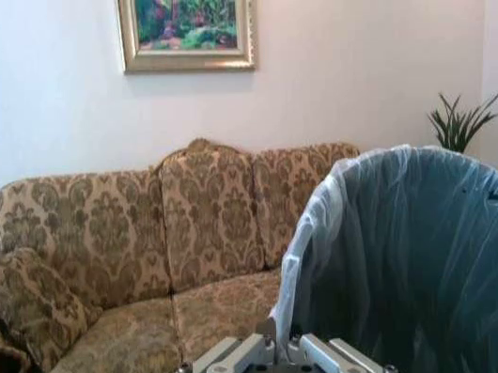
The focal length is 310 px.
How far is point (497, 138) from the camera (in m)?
2.676
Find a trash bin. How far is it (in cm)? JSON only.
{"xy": [421, 258], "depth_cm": 26.8}
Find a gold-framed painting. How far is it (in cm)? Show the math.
Position in the image: (168, 35)
Endpoints: (121, 36), (252, 34)
Apparent size = sqrt((252 - 121)^2 + (36 - 34)^2) = 131 px
Actual size: about 77.6 cm
Distance = focal length * actual size / apparent size = 310 * 77.6 / 131 = 183.6 cm
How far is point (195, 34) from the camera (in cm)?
184.4
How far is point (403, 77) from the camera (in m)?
2.394
